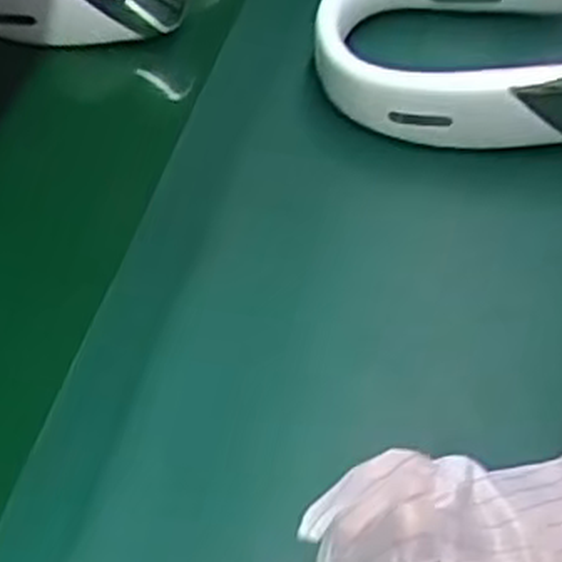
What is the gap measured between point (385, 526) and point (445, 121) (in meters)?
0.350

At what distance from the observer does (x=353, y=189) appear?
0.671 m

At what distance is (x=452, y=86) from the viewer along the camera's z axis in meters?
0.635

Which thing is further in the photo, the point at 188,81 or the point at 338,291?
the point at 188,81

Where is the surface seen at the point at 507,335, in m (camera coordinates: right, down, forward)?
(0.169, 0.041, 0.726)

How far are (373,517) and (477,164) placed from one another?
35.8 cm

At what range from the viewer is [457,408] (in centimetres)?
74.3

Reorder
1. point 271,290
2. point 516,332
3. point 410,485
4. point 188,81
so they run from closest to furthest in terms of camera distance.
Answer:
point 410,485, point 271,290, point 516,332, point 188,81

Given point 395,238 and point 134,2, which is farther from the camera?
point 134,2

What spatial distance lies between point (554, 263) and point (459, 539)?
37.5 centimetres

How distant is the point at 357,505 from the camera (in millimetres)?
391

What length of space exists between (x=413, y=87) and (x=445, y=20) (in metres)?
0.161

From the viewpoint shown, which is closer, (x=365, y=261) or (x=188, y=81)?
(x=365, y=261)

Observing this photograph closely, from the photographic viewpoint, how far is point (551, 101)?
0.653 meters

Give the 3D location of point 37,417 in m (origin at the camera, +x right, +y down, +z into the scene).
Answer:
(-0.348, 0.195, 1.380)

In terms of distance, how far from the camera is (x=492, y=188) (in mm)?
680

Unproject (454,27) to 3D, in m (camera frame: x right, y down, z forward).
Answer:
(0.134, -0.195, 0.773)

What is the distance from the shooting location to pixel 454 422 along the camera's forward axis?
2.454 feet

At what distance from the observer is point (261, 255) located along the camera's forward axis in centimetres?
64.8

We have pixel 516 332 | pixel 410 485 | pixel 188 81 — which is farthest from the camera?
pixel 188 81

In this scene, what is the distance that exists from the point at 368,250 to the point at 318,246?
3.9cm

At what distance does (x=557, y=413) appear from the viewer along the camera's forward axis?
755mm

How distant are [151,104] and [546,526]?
2.024 ft
